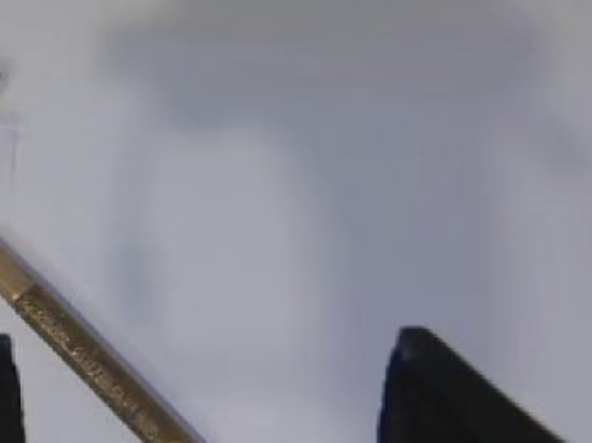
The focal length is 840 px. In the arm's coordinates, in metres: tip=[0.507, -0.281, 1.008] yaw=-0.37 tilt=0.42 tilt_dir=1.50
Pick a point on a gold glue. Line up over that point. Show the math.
Gold glue: at (81, 358)
Spot straight below the gripper: (257, 228)
Error right in the image: about -0.069 m
Error up in the image: about -0.051 m
Image right, in the arm's axes = (cos(yaw), sin(yaw)) = (cos(-0.37), sin(-0.37)) = (0.932, -0.362)
Image up, in the arm's axes = (-sin(yaw), cos(yaw)) = (0.362, 0.932)
Move = error right * image right + error up * image up = -0.069 * (0.932, -0.362) + (-0.051) * (0.362, 0.932) = (-0.083, -0.023) m
Goal = tip + move = (0.507, -0.281) + (-0.083, -0.023) = (0.424, -0.304) m
Length of the move = sqrt((-0.083)^2 + (-0.023)^2) = 0.086 m
Lined up before moving (within 0.02 m)? 0.086 >= 0.02, so no
